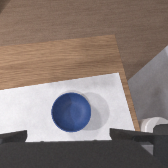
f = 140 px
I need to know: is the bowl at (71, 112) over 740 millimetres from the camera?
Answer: no
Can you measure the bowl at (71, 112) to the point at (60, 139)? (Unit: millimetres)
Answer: 86 millimetres
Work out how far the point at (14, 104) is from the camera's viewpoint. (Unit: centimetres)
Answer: 40.9 centimetres
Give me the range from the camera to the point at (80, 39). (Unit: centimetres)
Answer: 51.3 centimetres
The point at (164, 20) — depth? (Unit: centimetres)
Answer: 163.6 centimetres
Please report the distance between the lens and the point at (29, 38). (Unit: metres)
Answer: 1.403 metres
